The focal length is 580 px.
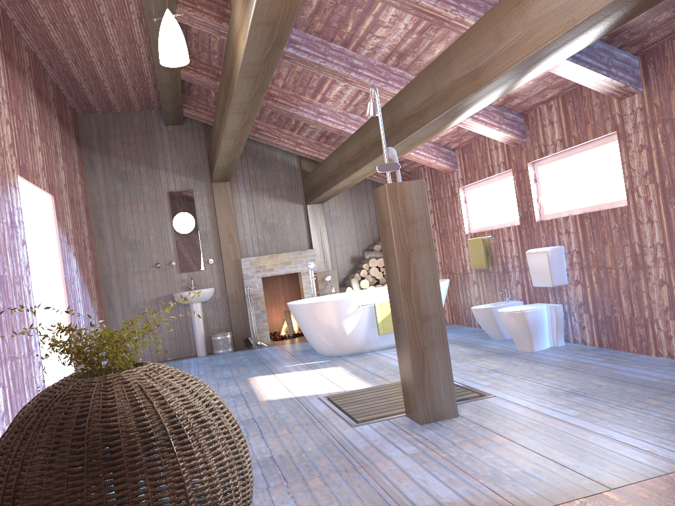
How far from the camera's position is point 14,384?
13.4 feet

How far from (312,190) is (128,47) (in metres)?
3.16

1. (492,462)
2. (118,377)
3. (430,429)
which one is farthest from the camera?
(430,429)

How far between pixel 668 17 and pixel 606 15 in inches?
56.6

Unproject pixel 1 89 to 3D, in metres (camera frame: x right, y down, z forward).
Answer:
(-2.72, -1.33, 4.74)

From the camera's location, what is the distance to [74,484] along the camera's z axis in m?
1.80

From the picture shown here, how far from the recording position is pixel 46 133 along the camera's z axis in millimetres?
6144

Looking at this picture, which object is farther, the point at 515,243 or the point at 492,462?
the point at 515,243

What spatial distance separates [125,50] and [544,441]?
5.67 metres

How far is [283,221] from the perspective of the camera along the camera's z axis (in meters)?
8.91

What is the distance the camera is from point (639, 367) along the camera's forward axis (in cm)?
416

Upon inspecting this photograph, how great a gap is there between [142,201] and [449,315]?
183 inches

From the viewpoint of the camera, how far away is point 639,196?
437cm

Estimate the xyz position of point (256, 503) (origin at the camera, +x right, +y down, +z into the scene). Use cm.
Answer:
(-37, 115, 268)

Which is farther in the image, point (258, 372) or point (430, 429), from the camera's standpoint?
point (258, 372)

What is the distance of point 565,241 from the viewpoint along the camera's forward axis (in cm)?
530

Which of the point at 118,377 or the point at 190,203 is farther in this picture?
the point at 190,203

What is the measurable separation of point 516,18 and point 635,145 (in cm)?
177

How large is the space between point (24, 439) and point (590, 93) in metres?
4.58

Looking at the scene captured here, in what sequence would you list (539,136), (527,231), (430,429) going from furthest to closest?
1. (527,231)
2. (539,136)
3. (430,429)

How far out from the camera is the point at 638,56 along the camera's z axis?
420cm

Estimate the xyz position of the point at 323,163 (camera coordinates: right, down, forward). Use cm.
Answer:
(-18, -117, 760)

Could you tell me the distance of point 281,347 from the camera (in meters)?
8.00
